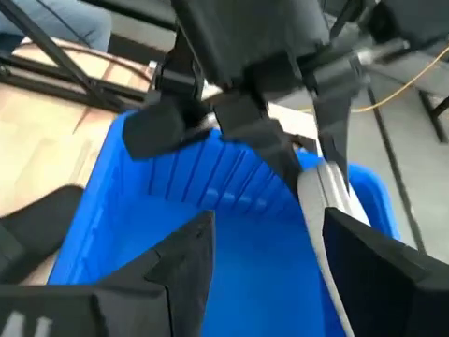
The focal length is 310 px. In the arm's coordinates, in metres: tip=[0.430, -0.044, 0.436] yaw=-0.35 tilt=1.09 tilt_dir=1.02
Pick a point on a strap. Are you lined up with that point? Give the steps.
Strap: at (2, 247)
Where the gripper would land, going straight down: below the image
Gap right in the image ≈ -0.214 m
Gap up in the image ≈ 0.120 m
Image right, in the arm's axes = (cos(yaw), sin(yaw)) = (cos(-0.35), sin(-0.35)) = (0.939, -0.343)
Image up, in the arm's axes = (-sin(yaw), cos(yaw)) = (0.343, 0.939)
Move = gap right · image right + gap up · image up = -0.214 · (0.939, -0.343) + 0.120 · (0.343, 0.939) = (-0.160, 0.186) m
Goal = tip + move = (0.430, -0.044) + (-0.160, 0.186) = (0.270, 0.142) m
Distance to move = √((-0.160)² + 0.186²) = 0.245 m
Lined up (within 0.02 m)? 0.245 ≥ 0.02, so no
